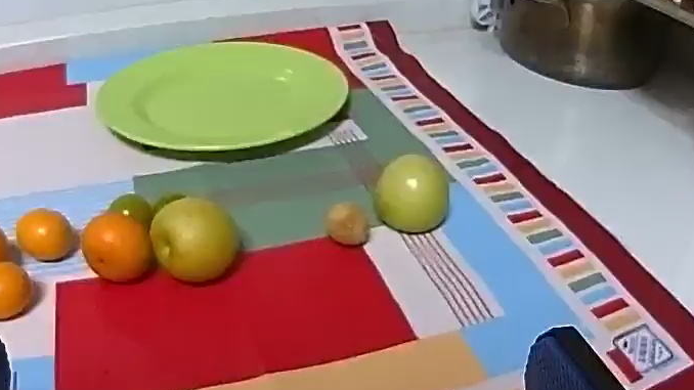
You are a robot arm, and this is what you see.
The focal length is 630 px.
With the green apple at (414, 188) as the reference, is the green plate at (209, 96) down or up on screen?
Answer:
up
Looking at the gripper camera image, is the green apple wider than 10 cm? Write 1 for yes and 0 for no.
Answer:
0
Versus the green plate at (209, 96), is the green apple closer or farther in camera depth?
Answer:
closer
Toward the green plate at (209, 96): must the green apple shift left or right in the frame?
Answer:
left
